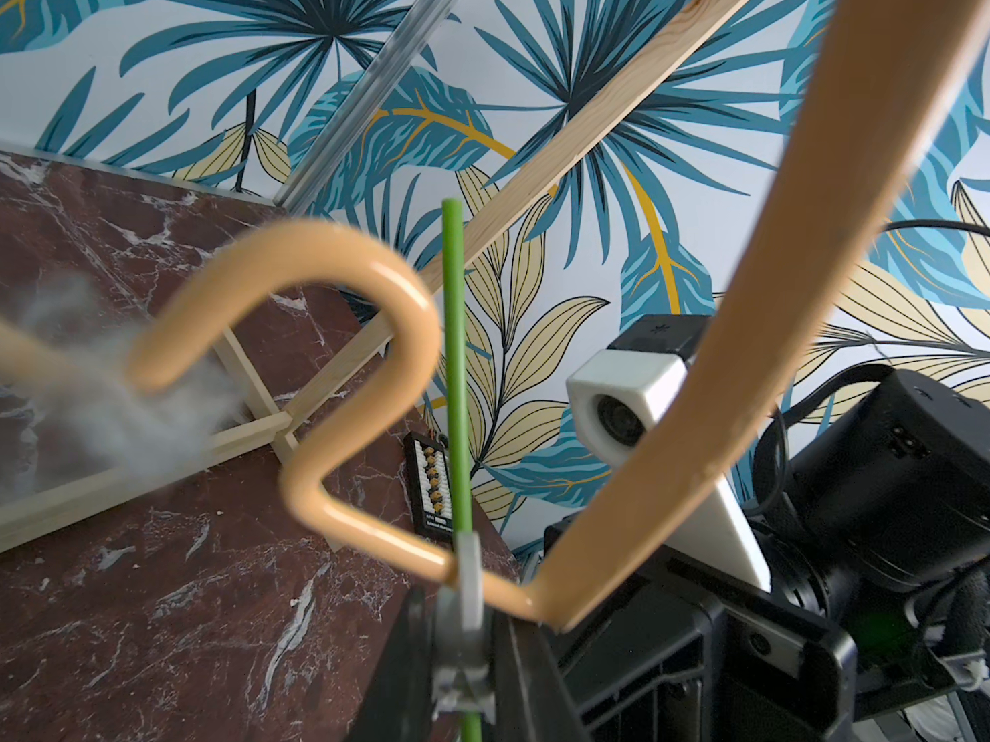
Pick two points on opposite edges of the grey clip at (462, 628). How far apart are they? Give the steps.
Actual span ~ 1.0 cm
Edges: (434, 631), (488, 627)
Apparent span = sqrt((488 - 434)**2 + (631 - 627)**2) = 54 px
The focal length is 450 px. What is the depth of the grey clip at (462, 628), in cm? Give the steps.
Depth = focal length * actual span / apparent span = 450 * 1.0 / 54 = 8.3 cm
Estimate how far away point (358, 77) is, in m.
0.733
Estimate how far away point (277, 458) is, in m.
0.485
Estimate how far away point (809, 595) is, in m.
0.176
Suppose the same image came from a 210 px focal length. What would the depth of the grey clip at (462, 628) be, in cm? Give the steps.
Depth = focal length * actual span / apparent span = 210 * 1.0 / 54 = 3.9 cm
